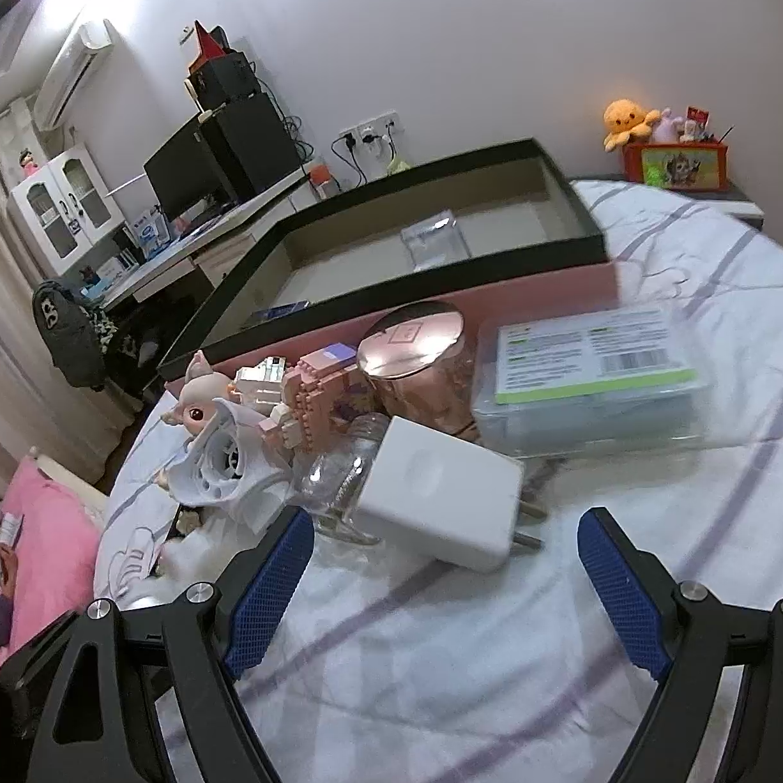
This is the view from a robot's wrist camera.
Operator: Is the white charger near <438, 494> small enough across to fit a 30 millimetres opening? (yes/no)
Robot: No.
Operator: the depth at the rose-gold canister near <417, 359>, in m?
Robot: 0.144 metres.
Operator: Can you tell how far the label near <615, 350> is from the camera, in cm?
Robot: 13.2 centimetres.
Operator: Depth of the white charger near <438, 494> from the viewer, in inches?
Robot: 4.6 inches.
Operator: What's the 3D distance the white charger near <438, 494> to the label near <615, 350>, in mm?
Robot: 81 millimetres.
